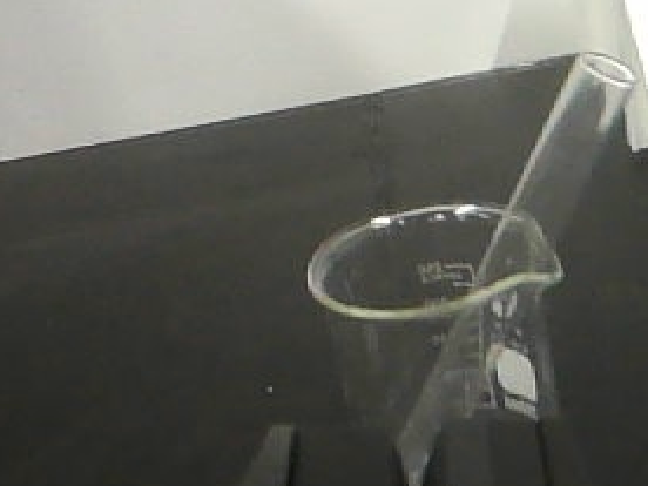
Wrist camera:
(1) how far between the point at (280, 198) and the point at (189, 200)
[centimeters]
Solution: roughly 6.4 centimeters
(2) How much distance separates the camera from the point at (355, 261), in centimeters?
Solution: 39.7 centimeters or so.
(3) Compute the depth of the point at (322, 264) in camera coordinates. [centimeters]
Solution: 38.6 centimeters or so.
